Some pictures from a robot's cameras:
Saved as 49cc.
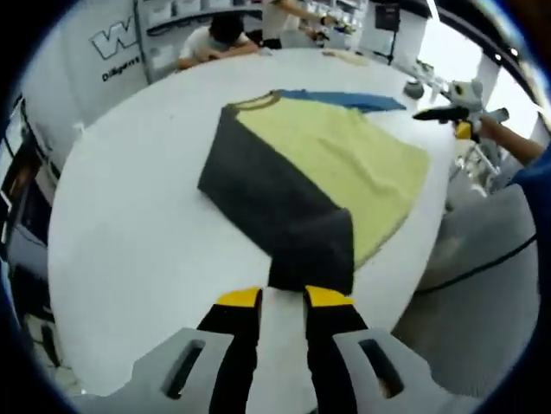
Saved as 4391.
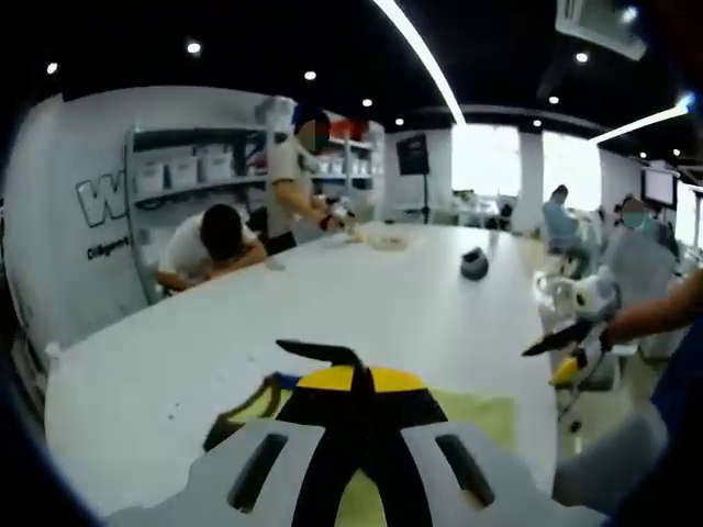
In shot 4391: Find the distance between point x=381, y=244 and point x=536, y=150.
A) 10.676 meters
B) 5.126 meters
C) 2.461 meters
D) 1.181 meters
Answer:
B
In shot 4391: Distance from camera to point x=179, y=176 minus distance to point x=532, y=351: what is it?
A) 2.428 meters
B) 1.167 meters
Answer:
B
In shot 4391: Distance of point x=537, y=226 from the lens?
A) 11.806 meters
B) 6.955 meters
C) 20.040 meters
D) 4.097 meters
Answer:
D
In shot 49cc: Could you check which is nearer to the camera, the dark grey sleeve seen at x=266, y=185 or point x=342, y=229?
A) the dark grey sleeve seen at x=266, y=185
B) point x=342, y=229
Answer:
B
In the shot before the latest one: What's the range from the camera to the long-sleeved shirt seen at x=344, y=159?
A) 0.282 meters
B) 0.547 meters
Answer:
A
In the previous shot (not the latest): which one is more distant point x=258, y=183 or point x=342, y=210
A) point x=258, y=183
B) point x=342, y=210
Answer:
A
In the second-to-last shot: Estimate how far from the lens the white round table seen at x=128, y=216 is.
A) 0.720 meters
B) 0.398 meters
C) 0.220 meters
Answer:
C
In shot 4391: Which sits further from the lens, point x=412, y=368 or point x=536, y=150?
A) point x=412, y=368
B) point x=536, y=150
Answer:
B
